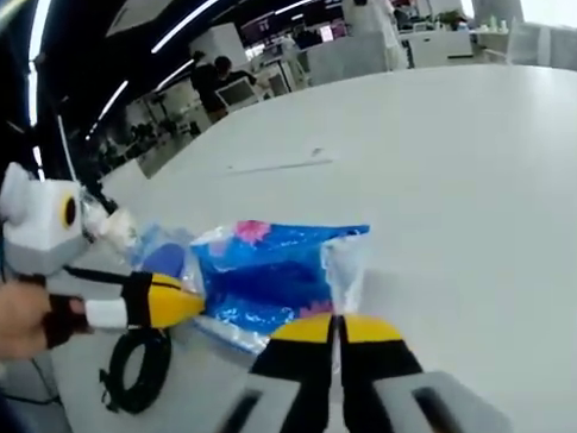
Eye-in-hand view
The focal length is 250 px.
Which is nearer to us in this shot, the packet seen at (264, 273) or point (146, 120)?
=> Pretty sure it's the packet seen at (264, 273).
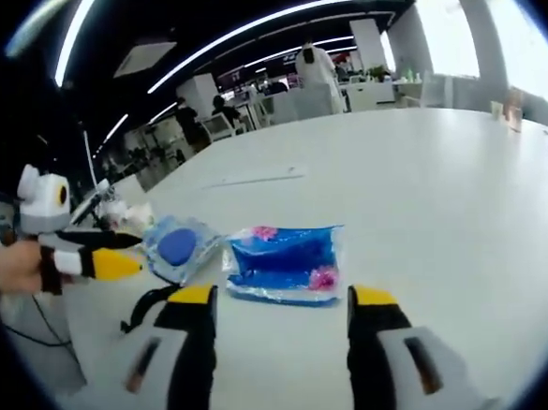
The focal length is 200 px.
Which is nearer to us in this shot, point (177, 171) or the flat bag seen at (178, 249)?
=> Pretty sure it's the flat bag seen at (178, 249).
